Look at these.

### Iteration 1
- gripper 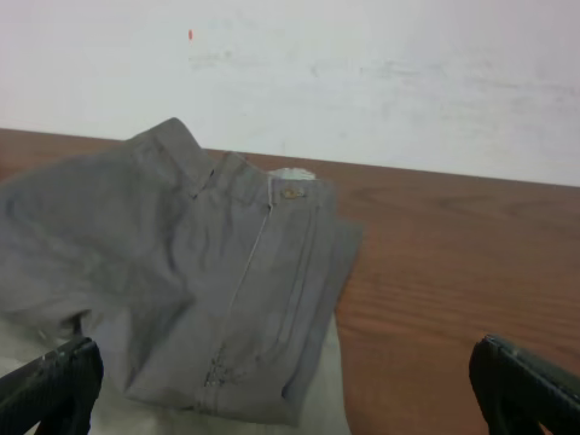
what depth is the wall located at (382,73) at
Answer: ~21.5 inches
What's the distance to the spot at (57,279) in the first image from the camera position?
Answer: ~9.6 inches

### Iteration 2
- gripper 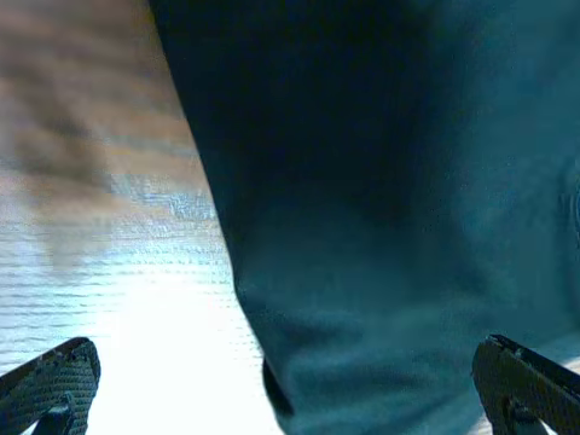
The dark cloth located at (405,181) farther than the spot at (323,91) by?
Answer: ~1.0 inches
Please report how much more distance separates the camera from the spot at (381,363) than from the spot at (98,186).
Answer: ~2.2 inches
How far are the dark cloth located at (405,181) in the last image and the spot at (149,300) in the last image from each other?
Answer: ~4.6 inches
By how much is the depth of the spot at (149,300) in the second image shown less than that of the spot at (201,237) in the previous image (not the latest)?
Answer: 7.6 inches
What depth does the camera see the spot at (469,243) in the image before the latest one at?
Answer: ~17.9 inches
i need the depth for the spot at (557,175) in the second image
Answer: ~8.0 inches
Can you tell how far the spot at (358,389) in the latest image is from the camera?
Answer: ~7.6 inches
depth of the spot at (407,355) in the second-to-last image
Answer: ~12.2 inches
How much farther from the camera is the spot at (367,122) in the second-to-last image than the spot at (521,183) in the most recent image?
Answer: 15.3 inches
